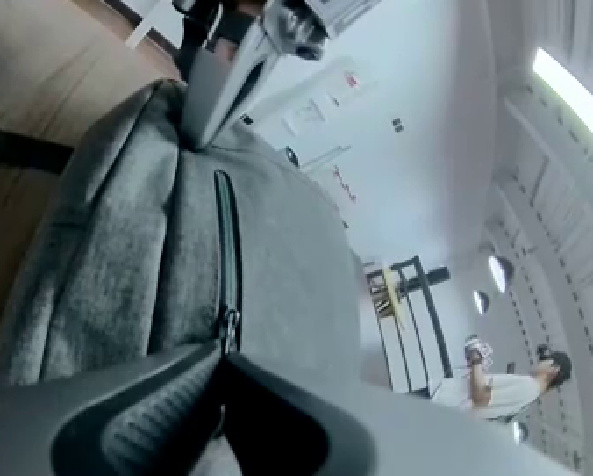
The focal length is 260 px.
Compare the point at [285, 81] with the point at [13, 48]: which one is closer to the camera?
the point at [13, 48]
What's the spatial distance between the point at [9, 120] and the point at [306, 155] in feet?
roughly 10.8 ft
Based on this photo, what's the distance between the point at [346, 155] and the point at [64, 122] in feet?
roughly 11.2 ft
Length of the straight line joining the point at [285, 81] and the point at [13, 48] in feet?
roughly 8.4 ft
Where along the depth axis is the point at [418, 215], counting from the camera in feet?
roughly 15.2 ft
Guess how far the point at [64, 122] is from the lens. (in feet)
roughly 0.6 ft
